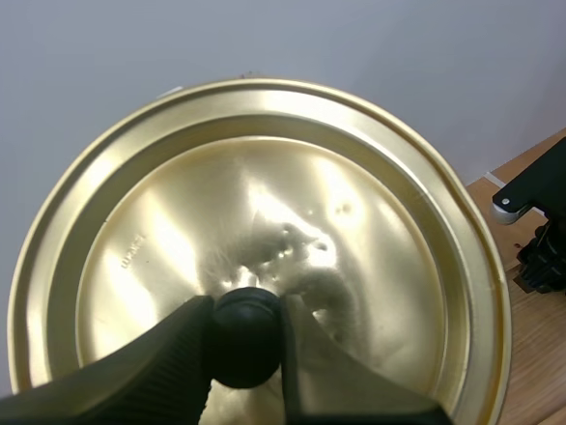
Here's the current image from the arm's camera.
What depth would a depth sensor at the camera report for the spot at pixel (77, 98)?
28.6 centimeters.
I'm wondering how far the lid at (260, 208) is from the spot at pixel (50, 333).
8.9 centimeters.
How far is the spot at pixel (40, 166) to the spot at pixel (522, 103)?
61.0 centimeters.
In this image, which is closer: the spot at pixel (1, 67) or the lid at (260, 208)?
The lid at (260, 208).
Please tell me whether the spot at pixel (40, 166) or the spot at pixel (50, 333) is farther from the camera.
The spot at pixel (40, 166).
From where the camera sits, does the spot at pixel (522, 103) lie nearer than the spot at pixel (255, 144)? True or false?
False.
